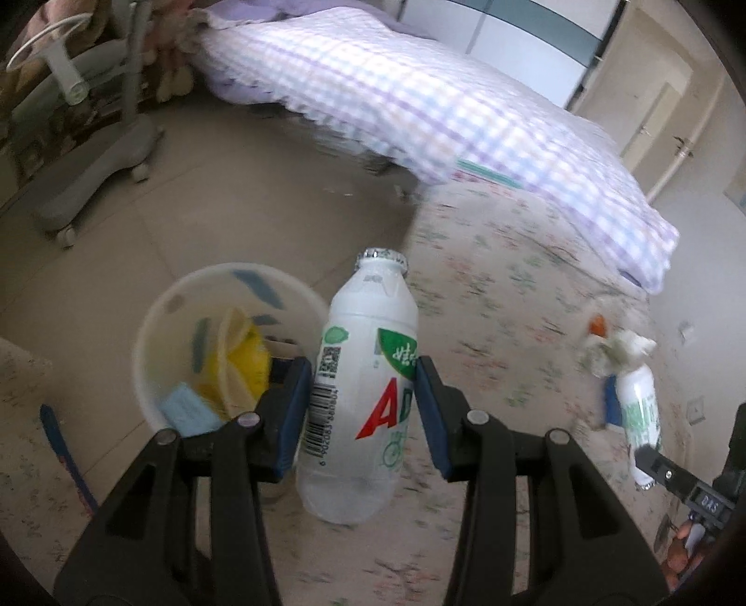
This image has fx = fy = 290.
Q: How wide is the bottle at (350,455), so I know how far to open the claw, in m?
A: 0.038 meters
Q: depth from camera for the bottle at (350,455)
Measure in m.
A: 0.090 meters
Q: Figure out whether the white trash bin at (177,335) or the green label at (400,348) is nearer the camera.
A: the green label
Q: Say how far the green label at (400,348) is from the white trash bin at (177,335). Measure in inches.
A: 9.6 inches
